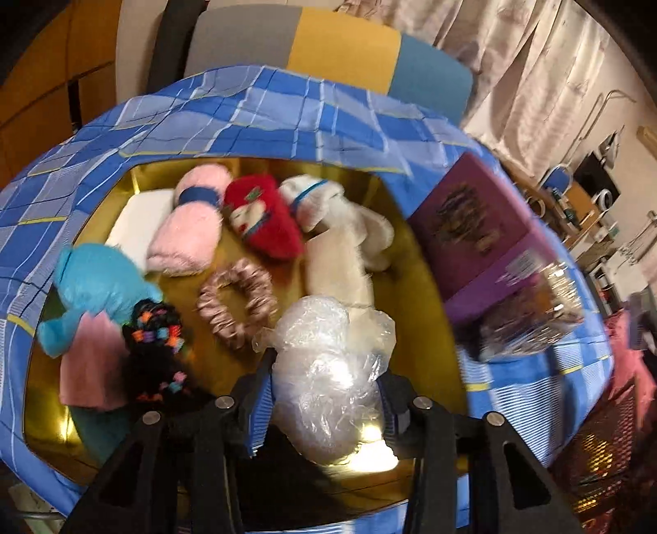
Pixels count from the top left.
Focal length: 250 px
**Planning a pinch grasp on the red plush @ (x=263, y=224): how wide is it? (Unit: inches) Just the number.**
1.9

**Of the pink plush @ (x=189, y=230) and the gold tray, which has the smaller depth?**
pink plush

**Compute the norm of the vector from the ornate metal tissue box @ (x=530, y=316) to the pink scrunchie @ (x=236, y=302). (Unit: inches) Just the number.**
9.1

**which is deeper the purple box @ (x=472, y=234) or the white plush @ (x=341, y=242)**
white plush

